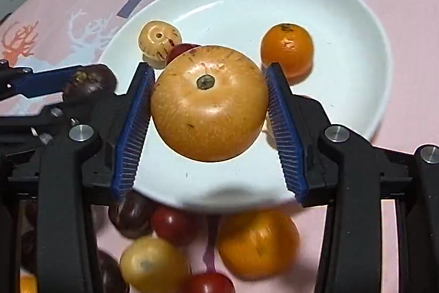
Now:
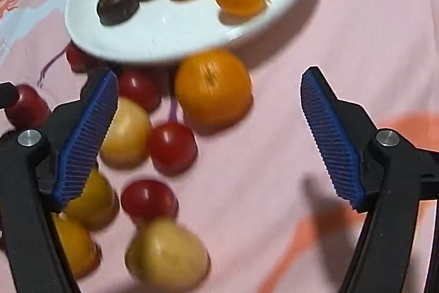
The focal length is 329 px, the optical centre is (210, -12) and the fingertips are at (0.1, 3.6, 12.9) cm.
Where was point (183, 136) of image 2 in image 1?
[222, 284]
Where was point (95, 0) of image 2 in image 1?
[122, 82]
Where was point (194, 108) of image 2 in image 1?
[237, 268]
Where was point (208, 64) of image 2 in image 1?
[259, 234]
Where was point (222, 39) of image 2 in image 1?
[274, 197]
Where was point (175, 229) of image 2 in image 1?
out of view
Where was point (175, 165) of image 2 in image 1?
out of view
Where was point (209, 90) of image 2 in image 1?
[257, 259]
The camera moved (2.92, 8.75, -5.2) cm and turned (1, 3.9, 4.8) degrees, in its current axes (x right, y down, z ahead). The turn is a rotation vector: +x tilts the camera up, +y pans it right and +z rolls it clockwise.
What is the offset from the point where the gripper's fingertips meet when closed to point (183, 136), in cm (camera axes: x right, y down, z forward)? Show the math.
In image 1: (222, 284)
Lens distortion: too large to triangulate
Estimated depth ≈ 17.5 cm
Right of the camera ≈ -1.6 cm
Down from the camera ≈ 8.5 cm
Offset = (right, down, depth) - fingertips = (-1.6, 8.5, 17.5) - (0.1, 3.6, 12.9) = (-1.7, 4.9, 4.6) cm
Between the fingers? no
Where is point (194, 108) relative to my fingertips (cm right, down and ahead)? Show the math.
In image 1: (237, 268)
Lens distortion: too large to triangulate
Estimated depth ≈ 18.5 cm
Right of the camera ≈ -1.0 cm
Down from the camera ≈ 7.1 cm
Offset = (right, down, depth) - fingertips = (-1.0, 7.1, 18.5) - (0.1, 3.6, 12.9) = (-1.1, 3.5, 5.6) cm
Between the fingers? no
